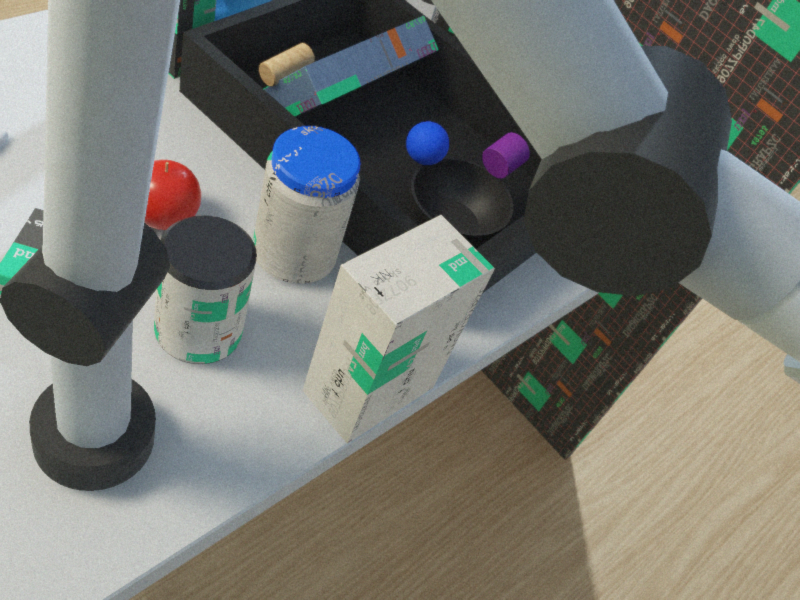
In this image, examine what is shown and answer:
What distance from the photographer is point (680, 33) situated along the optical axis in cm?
127.9

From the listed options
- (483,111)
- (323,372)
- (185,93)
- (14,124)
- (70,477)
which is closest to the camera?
(70,477)

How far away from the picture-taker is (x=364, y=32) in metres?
1.06

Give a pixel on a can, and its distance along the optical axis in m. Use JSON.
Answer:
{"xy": [204, 289], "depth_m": 0.656}

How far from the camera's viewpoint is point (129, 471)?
65.0cm

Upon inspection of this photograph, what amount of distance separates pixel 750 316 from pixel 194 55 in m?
0.69

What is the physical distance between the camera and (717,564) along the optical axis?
5.961 ft

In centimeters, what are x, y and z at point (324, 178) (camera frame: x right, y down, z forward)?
(-6.2, -9.9, 72.4)

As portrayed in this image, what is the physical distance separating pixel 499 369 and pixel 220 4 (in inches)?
43.54

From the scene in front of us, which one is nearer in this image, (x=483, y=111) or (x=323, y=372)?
(x=323, y=372)

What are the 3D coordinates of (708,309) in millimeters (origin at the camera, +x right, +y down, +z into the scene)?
(793, 24, 2273)

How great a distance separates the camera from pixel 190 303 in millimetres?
670

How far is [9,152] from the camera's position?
826 mm

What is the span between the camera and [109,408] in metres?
0.60

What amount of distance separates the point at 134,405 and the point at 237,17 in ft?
1.47

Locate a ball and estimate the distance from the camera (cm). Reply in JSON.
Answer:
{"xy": [427, 143], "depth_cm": 86.1}

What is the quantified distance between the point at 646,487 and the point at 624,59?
1718 mm

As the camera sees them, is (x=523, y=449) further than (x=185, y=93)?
Yes

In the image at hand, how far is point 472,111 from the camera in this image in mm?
1001
